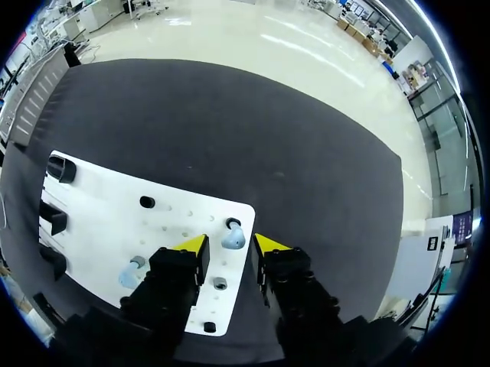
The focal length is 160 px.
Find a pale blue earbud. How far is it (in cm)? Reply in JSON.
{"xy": [233, 241], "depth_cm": 11.1}
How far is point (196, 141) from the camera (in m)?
0.163
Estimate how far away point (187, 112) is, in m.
0.168
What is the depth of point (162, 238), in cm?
13.1
